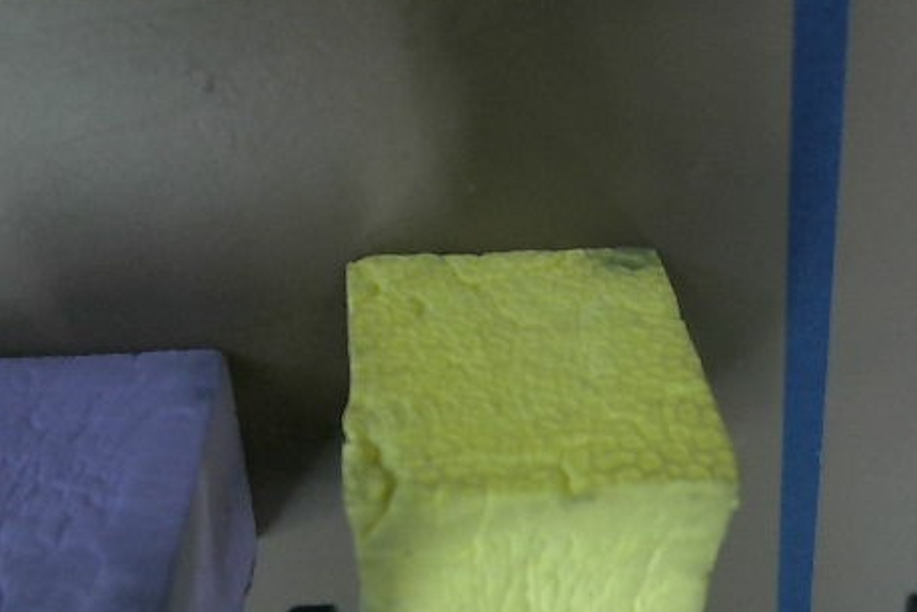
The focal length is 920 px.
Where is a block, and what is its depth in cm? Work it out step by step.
Location: (538, 465)
Edges: (347, 501), (733, 472)
Span in the image = √((733 - 347)² + (501 - 472)²) = 387 px
Actual span ≈ 5.6 cm
Distance from the camera = focal length × actual span / span in the image = 920 × 5.6 / 387 = 13.3 cm
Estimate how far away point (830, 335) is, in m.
0.206
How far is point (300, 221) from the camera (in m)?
0.169
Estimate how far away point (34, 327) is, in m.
0.173
